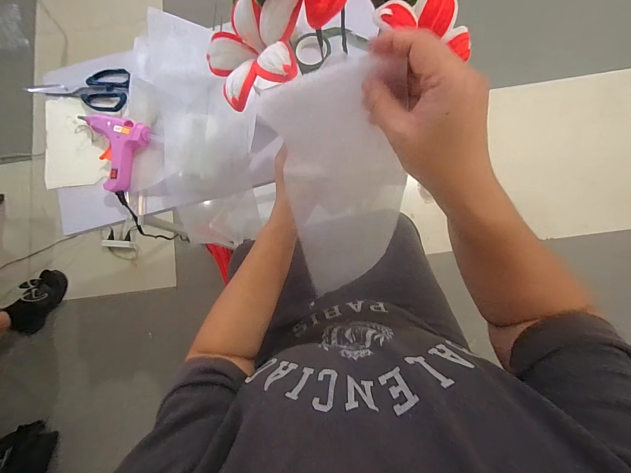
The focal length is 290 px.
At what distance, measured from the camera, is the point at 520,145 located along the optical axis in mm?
1111

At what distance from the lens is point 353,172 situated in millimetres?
324

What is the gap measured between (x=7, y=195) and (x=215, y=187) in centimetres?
133.9

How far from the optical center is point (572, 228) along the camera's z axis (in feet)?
3.595

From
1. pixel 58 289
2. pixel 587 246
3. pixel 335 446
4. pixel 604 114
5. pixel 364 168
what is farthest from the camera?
pixel 587 246

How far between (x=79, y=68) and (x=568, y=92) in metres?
1.367

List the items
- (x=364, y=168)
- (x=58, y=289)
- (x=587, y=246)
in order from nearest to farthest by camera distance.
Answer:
(x=364, y=168), (x=58, y=289), (x=587, y=246)

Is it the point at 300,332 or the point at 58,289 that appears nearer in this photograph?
the point at 300,332

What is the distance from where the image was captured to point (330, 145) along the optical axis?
0.989 feet

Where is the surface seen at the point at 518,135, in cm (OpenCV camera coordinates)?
(77.3, -38.6, 110.4)

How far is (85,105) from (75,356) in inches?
41.24

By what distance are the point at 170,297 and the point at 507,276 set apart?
3.644 ft

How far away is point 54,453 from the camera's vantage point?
1009 millimetres

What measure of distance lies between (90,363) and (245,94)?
126.8 centimetres

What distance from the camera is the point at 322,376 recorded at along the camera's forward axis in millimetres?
266

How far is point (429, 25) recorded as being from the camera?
25.3 centimetres

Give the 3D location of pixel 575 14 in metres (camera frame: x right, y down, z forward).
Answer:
(1.384, -1.181, 1.540)

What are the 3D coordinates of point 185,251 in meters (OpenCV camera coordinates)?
(-0.494, 0.058, 1.101)

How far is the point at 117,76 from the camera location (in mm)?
456

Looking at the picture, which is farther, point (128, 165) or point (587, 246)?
point (587, 246)

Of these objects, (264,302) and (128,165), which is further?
(128,165)

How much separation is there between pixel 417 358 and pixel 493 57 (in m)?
2.351

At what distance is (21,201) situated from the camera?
1.193 metres
